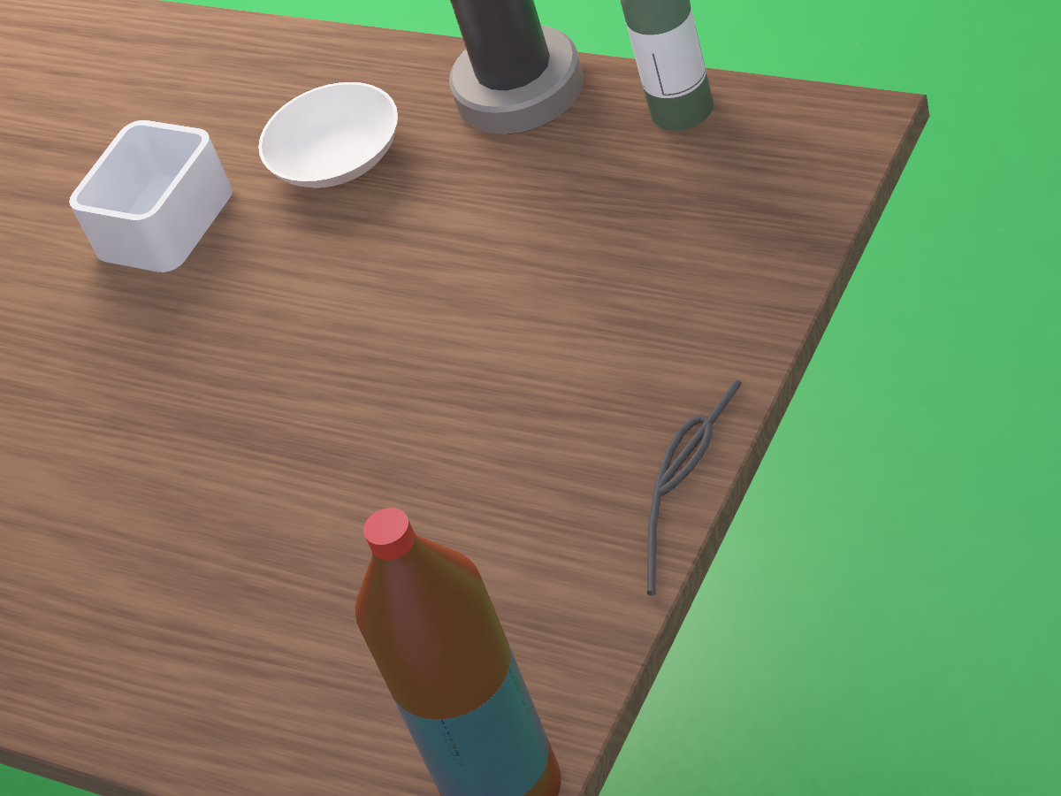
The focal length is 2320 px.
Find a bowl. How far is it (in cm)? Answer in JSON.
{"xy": [329, 134], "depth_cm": 225.7}
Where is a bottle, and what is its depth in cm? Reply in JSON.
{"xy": [450, 666], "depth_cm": 153.1}
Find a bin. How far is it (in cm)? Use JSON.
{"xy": [141, 187], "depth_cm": 226.6}
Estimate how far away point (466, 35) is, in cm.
215.9
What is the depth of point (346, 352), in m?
2.056
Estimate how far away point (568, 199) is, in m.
2.120
